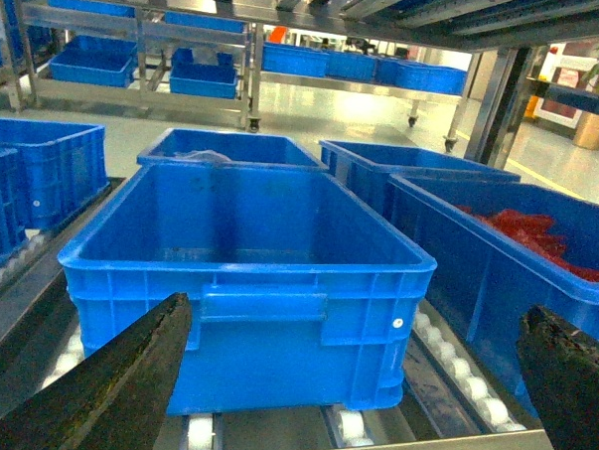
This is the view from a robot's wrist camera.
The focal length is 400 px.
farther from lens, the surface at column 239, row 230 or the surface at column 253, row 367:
surface at column 239, row 230
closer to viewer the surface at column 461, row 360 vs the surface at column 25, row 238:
surface at column 461, row 360
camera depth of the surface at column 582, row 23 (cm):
73.8
